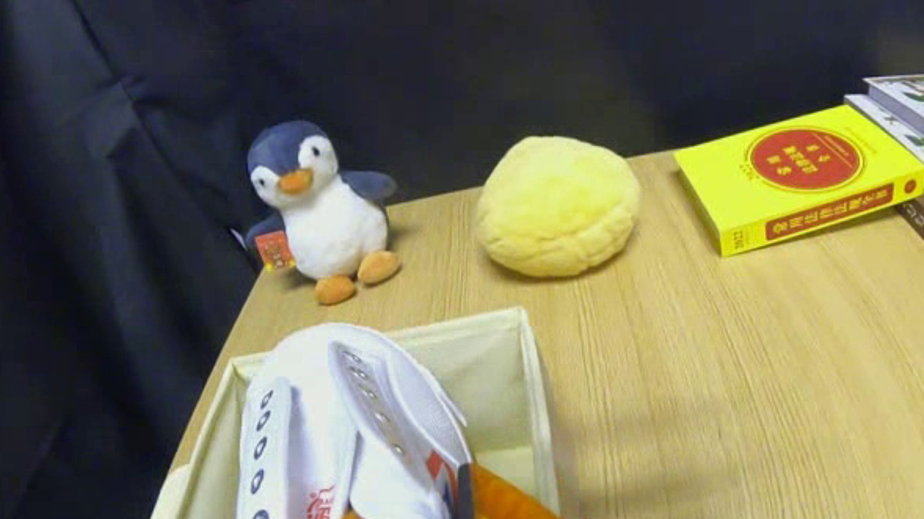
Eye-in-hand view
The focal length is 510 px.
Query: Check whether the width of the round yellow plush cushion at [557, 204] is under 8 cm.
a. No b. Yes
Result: a
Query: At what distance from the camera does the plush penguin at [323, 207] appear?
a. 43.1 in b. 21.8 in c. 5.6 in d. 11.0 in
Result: b
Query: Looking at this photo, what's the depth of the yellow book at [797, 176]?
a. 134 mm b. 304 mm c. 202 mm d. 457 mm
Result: d
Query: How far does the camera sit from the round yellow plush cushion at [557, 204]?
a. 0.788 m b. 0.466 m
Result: b
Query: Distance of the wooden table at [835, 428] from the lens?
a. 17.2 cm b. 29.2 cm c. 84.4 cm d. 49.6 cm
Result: b
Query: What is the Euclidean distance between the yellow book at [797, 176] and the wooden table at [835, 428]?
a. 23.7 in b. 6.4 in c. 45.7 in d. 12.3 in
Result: d
